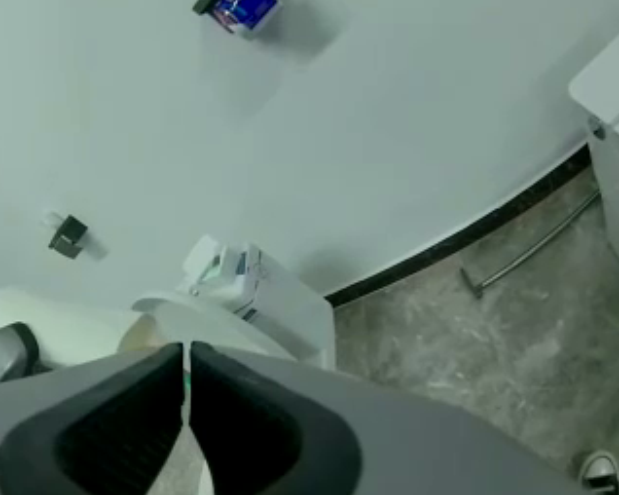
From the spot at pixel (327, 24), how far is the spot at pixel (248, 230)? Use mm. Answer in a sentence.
In the real scene, the spot at pixel (327, 24) and the spot at pixel (248, 230) are separated by 668 mm, point to point.
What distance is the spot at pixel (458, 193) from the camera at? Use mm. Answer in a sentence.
The estimated depth of the spot at pixel (458, 193) from the camera is 941 mm.
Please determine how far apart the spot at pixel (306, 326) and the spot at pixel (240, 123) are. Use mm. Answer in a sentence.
The real-world distance between the spot at pixel (306, 326) and the spot at pixel (240, 123) is approximately 538 mm.
